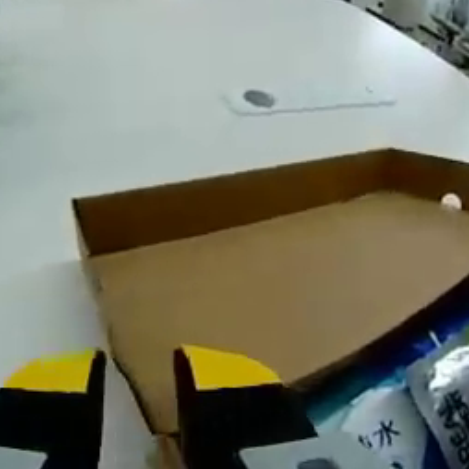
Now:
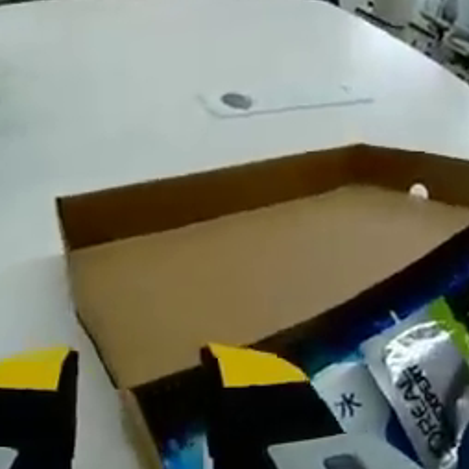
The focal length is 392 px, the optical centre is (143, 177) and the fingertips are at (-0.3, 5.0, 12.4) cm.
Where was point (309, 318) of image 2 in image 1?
[362, 349]
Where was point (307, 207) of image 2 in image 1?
[336, 214]
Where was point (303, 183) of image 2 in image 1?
[336, 190]
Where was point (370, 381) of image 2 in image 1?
[410, 407]
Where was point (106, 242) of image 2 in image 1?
[129, 249]
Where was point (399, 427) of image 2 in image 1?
[440, 456]
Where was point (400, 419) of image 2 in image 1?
[441, 447]
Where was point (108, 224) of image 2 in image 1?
[130, 229]
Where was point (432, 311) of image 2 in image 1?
out of view
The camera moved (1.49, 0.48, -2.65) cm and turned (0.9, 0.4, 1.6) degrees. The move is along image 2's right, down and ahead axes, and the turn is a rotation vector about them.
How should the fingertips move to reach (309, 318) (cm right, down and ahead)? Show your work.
In image 1: (362, 349)
Lens distortion: too large to triangulate
Depth ≈ 15.8 cm
Right of the camera ≈ 7.5 cm
Down from the camera ≈ 6.4 cm
From the fingertips = (right, down, depth) - fingertips = (7.5, 6.4, 15.8) - (-0.3, 5.0, 12.4) = (7.8, 1.4, 3.4) cm
Is that point where the fingertips would close? no
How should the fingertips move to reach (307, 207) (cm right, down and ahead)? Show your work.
In image 1: (336, 214)
Lens distortion: too large to triangulate
Depth ≈ 30.2 cm
Right of the camera ≈ 13.5 cm
Down from the camera ≈ 2.5 cm
From the fingertips = (right, down, depth) - fingertips = (13.5, 2.5, 30.2) - (-0.3, 5.0, 12.4) = (13.8, -2.5, 17.8) cm
Is that point where the fingertips would close? no
